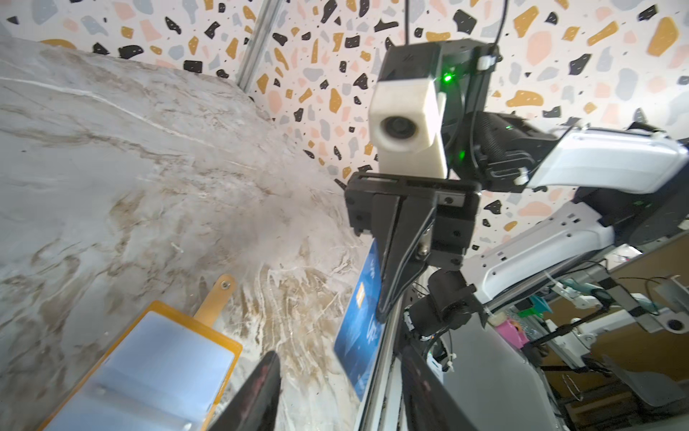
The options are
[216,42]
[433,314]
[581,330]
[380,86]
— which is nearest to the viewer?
[380,86]

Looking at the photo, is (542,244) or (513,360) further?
(513,360)

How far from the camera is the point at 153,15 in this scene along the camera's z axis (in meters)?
0.49

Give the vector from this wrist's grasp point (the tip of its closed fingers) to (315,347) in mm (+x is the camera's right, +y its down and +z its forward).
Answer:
(-33, 106, 244)

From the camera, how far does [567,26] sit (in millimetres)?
518

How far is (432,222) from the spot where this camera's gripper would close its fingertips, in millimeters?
116

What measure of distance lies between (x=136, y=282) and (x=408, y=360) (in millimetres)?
295

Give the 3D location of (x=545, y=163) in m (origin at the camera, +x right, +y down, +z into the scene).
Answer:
(0.210, -0.060, 0.247)

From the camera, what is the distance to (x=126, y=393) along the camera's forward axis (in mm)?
197

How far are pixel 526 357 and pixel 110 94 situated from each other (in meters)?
1.22

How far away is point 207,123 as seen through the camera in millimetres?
514

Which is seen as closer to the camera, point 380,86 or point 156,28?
point 380,86

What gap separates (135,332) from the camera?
225mm

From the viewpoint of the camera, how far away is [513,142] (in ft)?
0.78

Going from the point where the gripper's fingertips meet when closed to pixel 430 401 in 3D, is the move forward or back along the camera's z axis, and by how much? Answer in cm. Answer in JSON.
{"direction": "back", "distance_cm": 2.7}

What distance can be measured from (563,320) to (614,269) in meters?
0.65

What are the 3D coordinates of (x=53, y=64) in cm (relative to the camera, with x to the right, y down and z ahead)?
(-43.3, -23.1, 36.9)

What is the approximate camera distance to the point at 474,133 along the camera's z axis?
0.23 m

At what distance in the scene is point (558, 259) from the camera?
1.184 ft

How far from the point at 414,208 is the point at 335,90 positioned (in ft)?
2.16

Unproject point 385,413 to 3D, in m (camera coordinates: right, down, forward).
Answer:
(0.065, 0.245, 0.342)

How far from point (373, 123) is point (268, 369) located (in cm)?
12.3

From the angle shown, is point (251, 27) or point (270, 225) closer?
point (270, 225)

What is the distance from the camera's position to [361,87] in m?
0.69

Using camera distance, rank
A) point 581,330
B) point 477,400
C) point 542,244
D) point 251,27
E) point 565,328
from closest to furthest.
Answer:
point 542,244, point 477,400, point 251,27, point 565,328, point 581,330

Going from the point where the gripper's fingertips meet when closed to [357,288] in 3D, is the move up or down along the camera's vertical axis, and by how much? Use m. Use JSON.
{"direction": "up", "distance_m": 0.021}

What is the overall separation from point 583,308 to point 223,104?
4.962 feet
